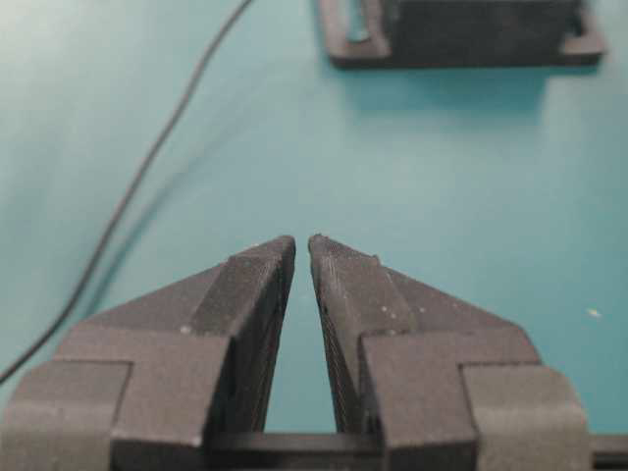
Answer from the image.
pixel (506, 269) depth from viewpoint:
29.7 cm.
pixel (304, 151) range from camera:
33.0 cm.
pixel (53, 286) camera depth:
27.4 cm.
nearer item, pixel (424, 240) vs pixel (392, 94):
Pixel (424, 240).
